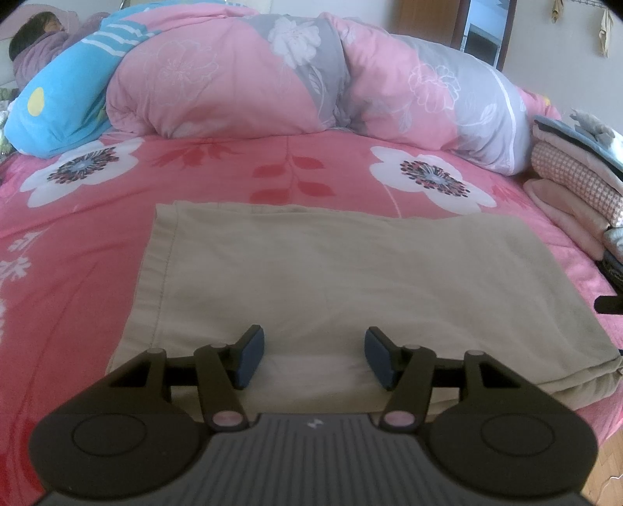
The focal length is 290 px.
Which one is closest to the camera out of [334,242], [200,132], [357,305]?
[357,305]

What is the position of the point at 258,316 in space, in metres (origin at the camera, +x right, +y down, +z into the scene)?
(-0.032, 0.029, 0.167)

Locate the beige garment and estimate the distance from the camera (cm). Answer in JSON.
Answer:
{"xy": [343, 272], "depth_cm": 21.0}

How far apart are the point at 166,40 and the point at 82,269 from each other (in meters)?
0.400

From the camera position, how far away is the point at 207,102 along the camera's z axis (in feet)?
1.286

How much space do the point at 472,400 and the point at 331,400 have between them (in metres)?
0.081

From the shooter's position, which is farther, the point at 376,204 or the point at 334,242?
the point at 376,204

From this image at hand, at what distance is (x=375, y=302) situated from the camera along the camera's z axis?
19.1 cm

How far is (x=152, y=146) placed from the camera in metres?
0.413

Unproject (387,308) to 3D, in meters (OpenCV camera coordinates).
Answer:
(0.049, 0.027, 0.188)

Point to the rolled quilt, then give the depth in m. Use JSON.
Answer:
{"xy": [272, 78], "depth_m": 0.411}

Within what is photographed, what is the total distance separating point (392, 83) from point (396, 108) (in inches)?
2.11

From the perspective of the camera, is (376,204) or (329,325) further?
(376,204)

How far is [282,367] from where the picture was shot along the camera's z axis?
0.141 metres

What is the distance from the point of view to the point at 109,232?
0.779ft

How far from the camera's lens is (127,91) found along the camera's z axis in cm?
35.3

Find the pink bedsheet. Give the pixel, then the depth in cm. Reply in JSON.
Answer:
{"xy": [78, 233], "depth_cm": 22.9}

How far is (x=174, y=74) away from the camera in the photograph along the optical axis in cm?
35.0

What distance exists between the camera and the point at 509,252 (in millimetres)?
260

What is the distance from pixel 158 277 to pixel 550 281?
355 mm
